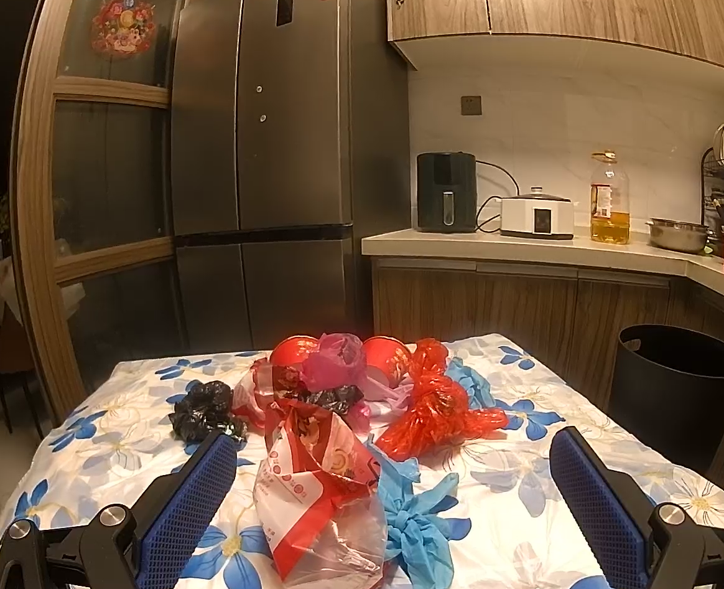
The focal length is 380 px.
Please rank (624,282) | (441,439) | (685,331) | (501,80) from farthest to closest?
1. (501,80)
2. (624,282)
3. (685,331)
4. (441,439)

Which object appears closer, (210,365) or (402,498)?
(402,498)

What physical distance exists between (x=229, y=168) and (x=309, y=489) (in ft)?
3.711

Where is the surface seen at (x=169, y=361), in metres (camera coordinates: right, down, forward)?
(-0.356, 0.115, 0.638)

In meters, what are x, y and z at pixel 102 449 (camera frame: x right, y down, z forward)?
(-0.304, 0.167, 0.343)

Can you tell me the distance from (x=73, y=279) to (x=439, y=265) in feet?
3.771

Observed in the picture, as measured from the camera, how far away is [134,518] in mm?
64

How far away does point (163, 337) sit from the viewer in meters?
1.403

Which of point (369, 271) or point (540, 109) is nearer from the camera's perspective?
point (369, 271)

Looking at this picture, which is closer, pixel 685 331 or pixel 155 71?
pixel 685 331

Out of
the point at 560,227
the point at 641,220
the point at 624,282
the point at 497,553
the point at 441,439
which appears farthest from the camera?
the point at 641,220

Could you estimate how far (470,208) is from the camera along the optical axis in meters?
1.356

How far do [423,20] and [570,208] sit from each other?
85.6 cm

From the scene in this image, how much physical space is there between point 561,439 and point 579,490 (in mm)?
18

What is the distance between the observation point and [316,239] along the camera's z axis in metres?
1.077

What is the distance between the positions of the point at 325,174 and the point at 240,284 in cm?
46.3

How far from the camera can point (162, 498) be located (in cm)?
7.3

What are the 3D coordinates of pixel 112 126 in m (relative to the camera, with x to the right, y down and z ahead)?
(-0.902, -0.619, 1.074)

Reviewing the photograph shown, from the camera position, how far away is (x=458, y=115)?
1.482 m

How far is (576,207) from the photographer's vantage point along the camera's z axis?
1.368 meters

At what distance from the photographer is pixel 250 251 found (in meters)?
1.172

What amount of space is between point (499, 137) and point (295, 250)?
3.201 feet

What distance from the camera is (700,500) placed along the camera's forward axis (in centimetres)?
22.5
